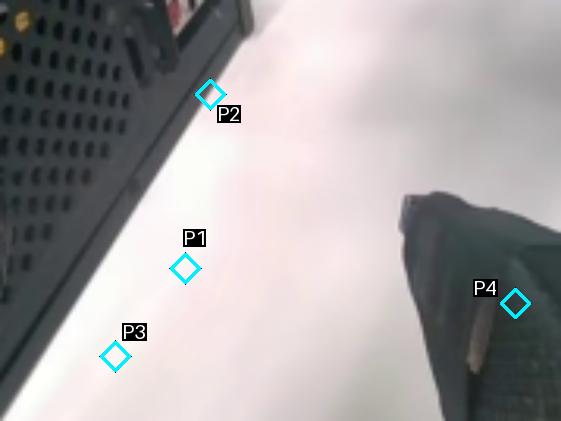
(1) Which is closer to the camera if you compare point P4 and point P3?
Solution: Point P4
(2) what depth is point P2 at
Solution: 273 mm
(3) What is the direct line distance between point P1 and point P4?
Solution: 154 mm
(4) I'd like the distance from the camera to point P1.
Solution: 224 mm
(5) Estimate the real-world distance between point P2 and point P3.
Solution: 107 mm
